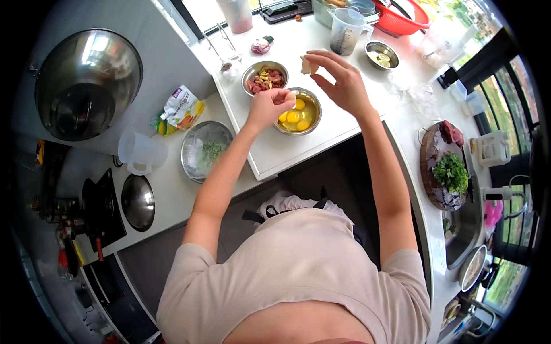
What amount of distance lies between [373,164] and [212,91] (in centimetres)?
63.8

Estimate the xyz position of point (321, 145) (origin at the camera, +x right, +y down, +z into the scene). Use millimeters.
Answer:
(131, -75, 497)

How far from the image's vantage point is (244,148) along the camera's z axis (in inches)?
13.93

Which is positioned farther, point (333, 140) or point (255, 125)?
point (333, 140)

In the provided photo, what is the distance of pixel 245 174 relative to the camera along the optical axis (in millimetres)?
607

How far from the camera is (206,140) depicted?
0.610 meters

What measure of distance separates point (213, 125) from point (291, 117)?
10.70 inches

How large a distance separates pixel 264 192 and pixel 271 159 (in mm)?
786

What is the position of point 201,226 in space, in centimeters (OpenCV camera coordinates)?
(-13.8, 10.2, 29.4)

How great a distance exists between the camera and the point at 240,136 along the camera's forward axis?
34.5cm

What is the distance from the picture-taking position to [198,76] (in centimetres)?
52.3

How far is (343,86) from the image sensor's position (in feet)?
0.774

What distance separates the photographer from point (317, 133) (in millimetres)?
511

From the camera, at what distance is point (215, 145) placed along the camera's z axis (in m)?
0.601

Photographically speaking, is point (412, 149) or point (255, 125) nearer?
point (255, 125)

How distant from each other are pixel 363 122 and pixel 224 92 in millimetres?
463

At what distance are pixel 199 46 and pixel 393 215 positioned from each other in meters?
0.895

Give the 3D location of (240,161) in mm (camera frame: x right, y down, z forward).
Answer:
(-74, -20, 362)

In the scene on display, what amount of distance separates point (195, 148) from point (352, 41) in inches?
26.49

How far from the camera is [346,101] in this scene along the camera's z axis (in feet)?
0.831
